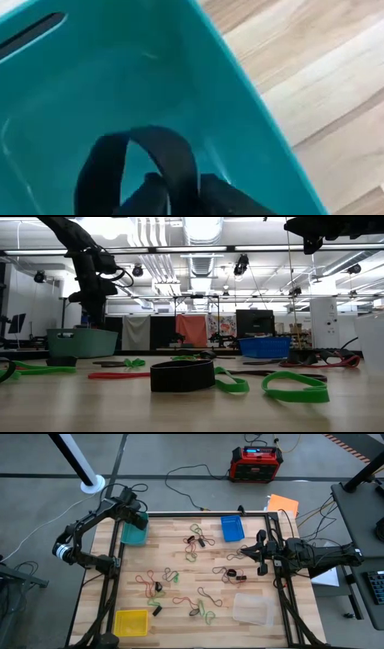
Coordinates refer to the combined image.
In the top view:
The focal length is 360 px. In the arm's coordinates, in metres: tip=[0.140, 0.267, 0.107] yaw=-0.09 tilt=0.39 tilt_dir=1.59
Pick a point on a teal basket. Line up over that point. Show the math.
Teal basket: pixel (71, 68)
Going straight down, the gripper lands at: (184, 188)
Error right in the picture: about -0.063 m
Error up in the picture: about 0.058 m
Picture right, in the arm's axes = (cos(yaw), sin(yaw)) = (cos(-0.09), sin(-0.09)) = (0.996, -0.090)
Picture up, in the arm's axes = (-sin(yaw), cos(yaw)) = (0.090, 0.996)
Move = error right * picture right + error up * picture up = -0.063 * (0.996, -0.090) + 0.058 * (0.090, 0.996) = (-0.058, 0.063) m
Target = tip + move = (0.140, 0.267) + (-0.058, 0.063) = (0.082, 0.330) m
Length of the move = sqrt((-0.058)^2 + 0.063^2) = 0.086 m
Lined up before the move (within 0.02 m)? 0.086 >= 0.02, so no
